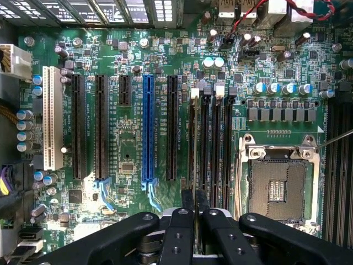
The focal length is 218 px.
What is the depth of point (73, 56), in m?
0.187
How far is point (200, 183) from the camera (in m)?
0.192
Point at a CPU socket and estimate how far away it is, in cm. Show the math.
Position in the image: (278, 190)
Opposite edges: (249, 189), (303, 191)
Span in the image = sqrt((303 - 249)**2 + (191 - 189)**2) = 54 px
Real span ~ 4.9 cm
Distance from the camera = focal length * real span / span in the image = 218 * 4.9 / 54 = 19.8 cm
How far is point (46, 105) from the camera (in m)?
0.173
